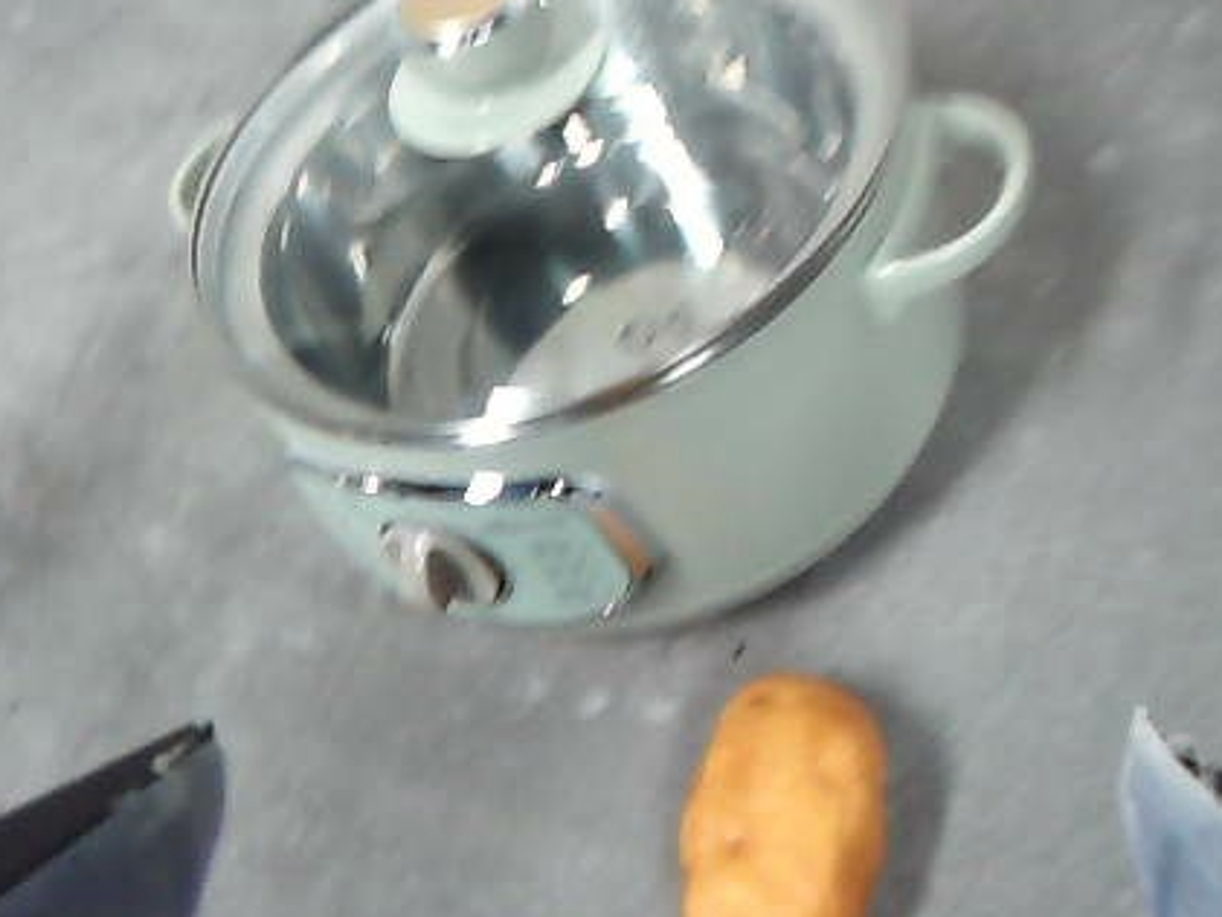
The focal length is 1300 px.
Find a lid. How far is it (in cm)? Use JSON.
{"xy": [494, 251], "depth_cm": 51.5}
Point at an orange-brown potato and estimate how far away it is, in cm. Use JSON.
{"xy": [785, 813], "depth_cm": 36.2}
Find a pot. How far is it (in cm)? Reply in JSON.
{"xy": [579, 300], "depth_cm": 53.2}
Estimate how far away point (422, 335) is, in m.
0.51
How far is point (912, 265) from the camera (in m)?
0.36
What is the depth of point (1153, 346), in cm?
46.9
